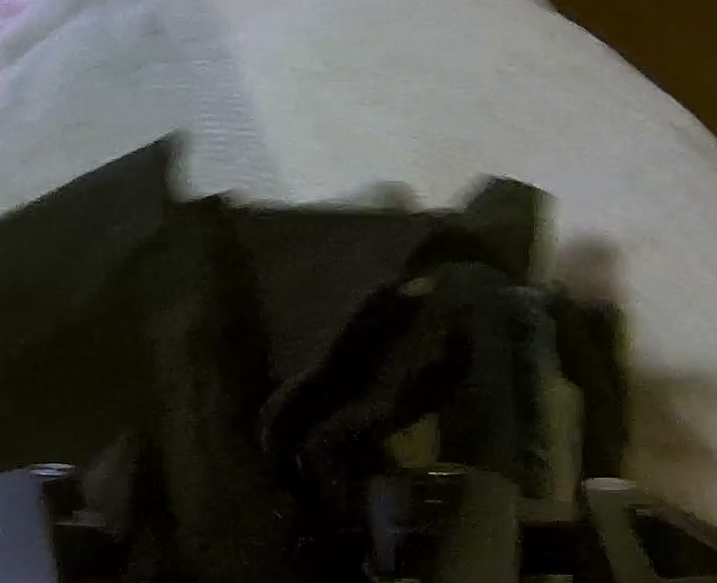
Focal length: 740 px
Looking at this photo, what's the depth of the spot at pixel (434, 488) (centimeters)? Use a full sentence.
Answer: The range from the camera to the spot at pixel (434, 488) is 9.3 cm.
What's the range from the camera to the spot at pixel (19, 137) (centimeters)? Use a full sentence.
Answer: Looking through the camera, the spot at pixel (19, 137) is about 65.9 cm away.
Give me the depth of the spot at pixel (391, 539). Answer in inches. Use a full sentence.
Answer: In camera coordinates, the spot at pixel (391, 539) has a depth of 3.4 in.
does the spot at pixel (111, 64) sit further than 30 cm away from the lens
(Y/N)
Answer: Y
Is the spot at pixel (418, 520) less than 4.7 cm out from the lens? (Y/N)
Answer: N
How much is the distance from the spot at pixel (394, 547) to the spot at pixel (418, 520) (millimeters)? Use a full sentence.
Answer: The distance separating the spot at pixel (394, 547) and the spot at pixel (418, 520) is roughly 4 mm.
